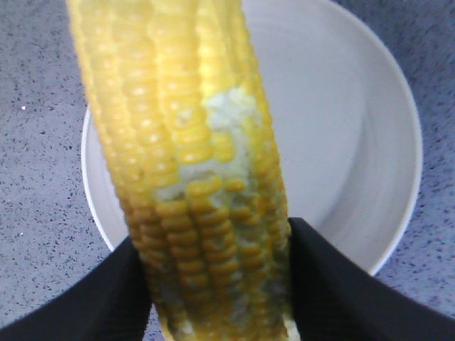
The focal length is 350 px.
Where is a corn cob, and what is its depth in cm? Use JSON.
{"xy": [175, 95], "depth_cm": 7.5}
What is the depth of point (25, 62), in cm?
27.0
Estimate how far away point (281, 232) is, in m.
0.094
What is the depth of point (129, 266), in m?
0.087
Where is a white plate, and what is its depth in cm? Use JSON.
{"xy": [345, 111], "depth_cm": 20.2}
